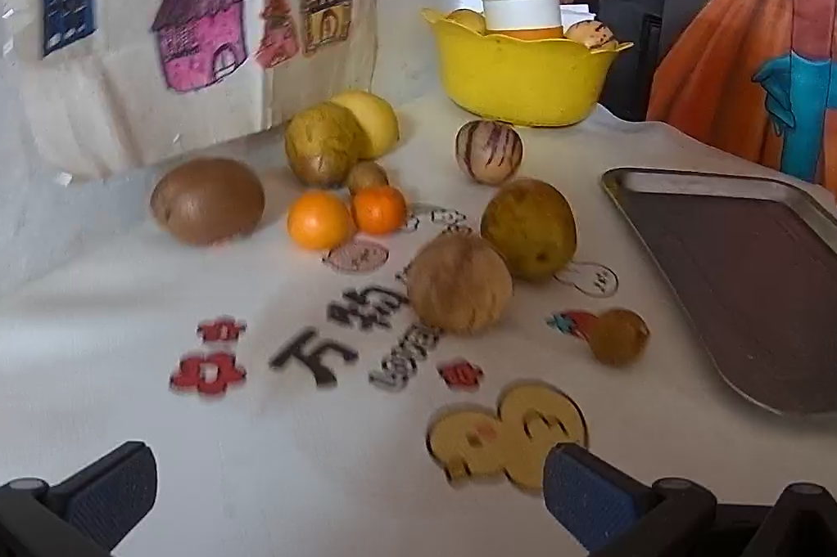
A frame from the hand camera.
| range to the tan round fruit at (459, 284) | 26 cm |
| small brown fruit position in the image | (618, 337) |
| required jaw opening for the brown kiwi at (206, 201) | 6 cm |
